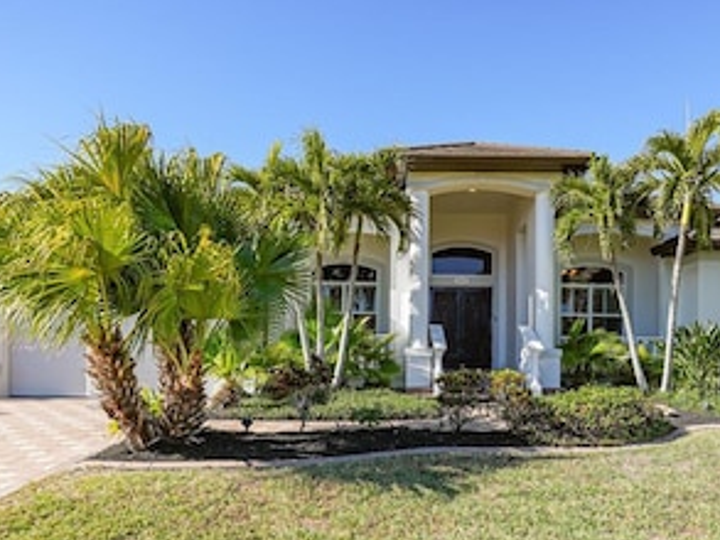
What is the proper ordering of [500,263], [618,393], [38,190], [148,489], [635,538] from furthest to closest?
1. [500,263]
2. [618,393]
3. [38,190]
4. [148,489]
5. [635,538]

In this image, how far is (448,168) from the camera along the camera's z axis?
15202 mm

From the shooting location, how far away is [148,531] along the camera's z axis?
464 cm

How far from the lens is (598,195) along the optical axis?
523 inches

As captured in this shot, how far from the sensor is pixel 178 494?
214 inches

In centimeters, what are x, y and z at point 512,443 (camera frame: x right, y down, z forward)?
(213, 242, 772)

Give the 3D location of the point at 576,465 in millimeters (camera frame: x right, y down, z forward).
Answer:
(2606, 2357, 6600)

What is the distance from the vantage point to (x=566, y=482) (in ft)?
19.5

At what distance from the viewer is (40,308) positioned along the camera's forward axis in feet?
20.0

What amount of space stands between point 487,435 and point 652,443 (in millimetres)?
2370

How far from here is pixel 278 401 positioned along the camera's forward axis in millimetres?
11235

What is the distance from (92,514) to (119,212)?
2923 mm

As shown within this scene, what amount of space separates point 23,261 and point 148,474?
8.12 feet

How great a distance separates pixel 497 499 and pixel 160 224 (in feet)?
15.9

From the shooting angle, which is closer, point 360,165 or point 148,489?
point 148,489

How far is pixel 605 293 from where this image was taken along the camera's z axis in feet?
59.1

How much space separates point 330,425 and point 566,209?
28.7 ft

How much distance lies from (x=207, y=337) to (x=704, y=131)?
1061 centimetres

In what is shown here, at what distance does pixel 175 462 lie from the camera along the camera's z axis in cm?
661

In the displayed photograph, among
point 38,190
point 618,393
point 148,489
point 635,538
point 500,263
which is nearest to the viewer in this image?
point 635,538

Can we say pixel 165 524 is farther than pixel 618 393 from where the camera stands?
No

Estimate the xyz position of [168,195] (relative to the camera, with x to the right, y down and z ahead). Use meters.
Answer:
(-2.29, -0.83, 7.55)

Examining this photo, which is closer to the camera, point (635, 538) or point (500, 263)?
point (635, 538)
